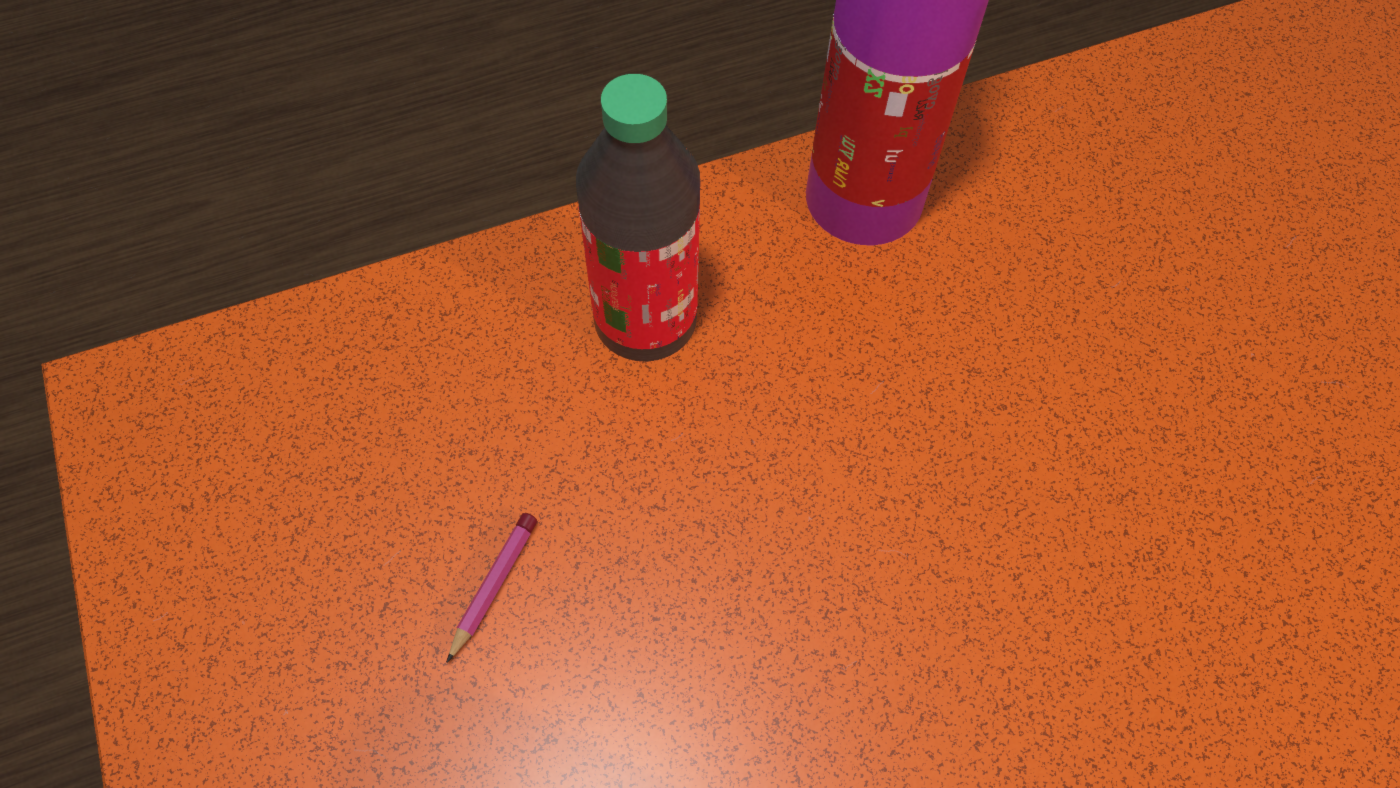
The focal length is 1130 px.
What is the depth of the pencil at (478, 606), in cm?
58.5
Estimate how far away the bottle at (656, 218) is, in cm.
57.0
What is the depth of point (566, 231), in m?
0.71
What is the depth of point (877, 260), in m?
0.71
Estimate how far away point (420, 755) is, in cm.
56.7
